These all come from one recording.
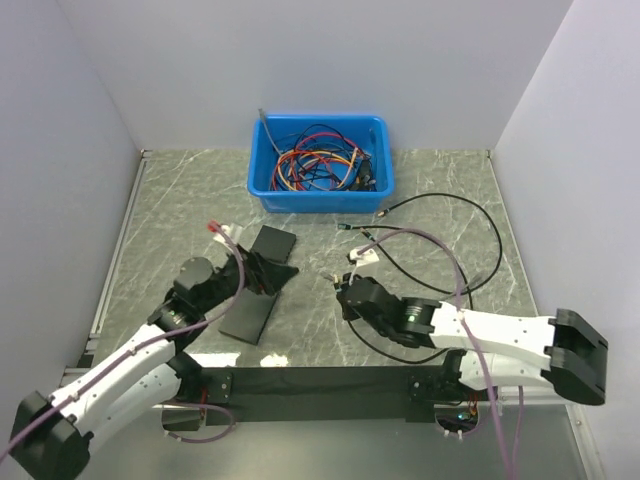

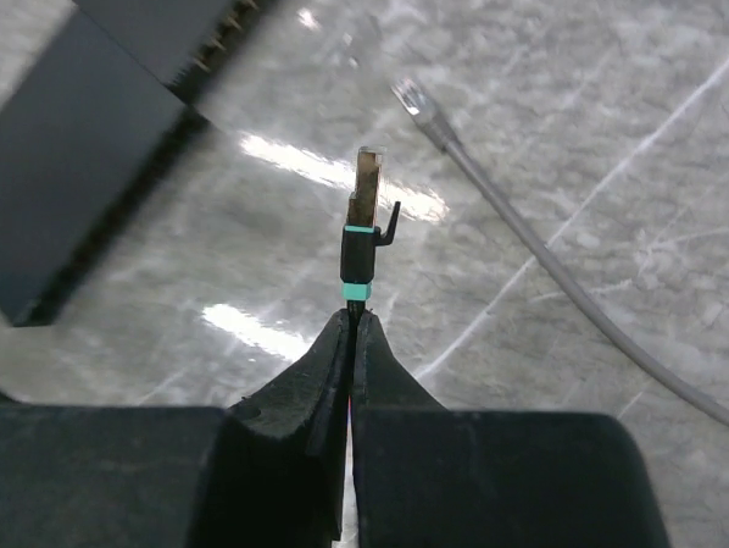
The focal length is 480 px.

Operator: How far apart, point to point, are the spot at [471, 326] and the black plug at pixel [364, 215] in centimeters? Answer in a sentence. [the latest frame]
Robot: The actual distance between the spot at [471, 326] and the black plug at pixel [364, 215] is close to 12.0 cm.
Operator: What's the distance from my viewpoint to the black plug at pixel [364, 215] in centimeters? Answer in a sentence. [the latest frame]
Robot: The image puts the black plug at pixel [364, 215] at a depth of 13.4 cm.
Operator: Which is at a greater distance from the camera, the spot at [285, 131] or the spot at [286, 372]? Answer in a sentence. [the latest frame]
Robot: Checking the spot at [285, 131] against the spot at [286, 372], the farther from the camera turns out to be the spot at [285, 131].
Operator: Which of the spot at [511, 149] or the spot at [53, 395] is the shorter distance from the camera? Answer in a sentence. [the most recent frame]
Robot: Between the spot at [53, 395] and the spot at [511, 149], the nearer to the camera turns out to be the spot at [511, 149].
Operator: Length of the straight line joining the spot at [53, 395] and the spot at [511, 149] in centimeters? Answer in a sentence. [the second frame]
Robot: The distance separating the spot at [53, 395] and the spot at [511, 149] is roughly 29.6 cm.
